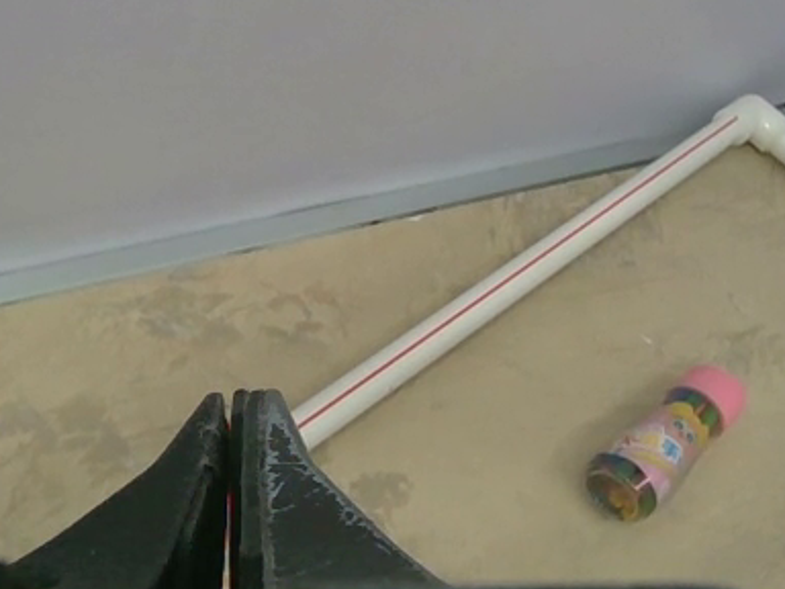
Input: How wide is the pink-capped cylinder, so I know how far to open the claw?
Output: About 0.039 m
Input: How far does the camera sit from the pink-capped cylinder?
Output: About 0.512 m
